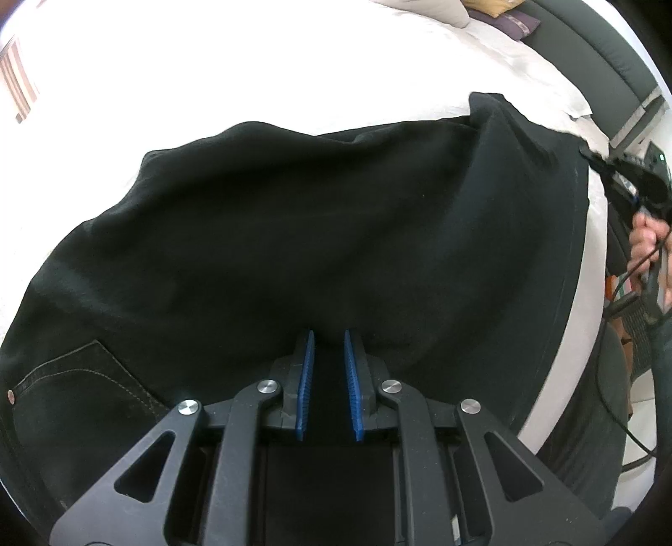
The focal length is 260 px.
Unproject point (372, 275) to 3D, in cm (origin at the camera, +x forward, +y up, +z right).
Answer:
(13.7, -0.1, 2.1)

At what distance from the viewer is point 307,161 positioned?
144 millimetres

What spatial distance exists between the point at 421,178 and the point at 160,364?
187 millimetres

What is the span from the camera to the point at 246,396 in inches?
2.76

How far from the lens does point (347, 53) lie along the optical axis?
0.26 meters

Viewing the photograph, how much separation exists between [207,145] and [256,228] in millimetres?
55

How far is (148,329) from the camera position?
0.329 ft

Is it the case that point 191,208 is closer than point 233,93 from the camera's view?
Yes

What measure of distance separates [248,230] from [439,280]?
107 mm

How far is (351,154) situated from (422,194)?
5.2cm

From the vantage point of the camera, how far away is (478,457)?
1.74 inches

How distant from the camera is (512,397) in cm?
12.0

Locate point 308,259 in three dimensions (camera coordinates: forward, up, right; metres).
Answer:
(0.131, 0.007, -0.013)

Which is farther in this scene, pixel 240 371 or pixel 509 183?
pixel 509 183

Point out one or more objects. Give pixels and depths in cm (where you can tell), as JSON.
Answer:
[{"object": "dark headboard", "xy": [588, 45]}, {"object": "white bed", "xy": [251, 71], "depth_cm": 21.8}, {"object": "rivet", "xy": [11, 397]}]

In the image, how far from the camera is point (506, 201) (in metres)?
0.16

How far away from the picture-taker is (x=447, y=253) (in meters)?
0.15

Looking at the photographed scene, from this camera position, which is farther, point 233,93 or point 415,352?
point 233,93
